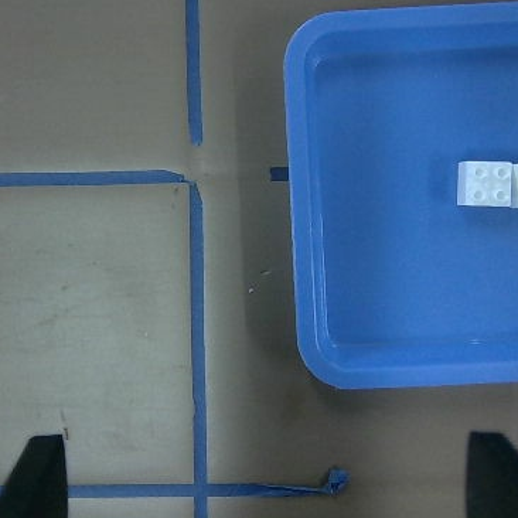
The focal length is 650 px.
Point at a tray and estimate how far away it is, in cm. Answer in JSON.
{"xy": [423, 290], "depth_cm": 49.1}
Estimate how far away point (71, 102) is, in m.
0.498
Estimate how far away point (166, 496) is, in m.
0.501
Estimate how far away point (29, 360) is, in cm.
50.2
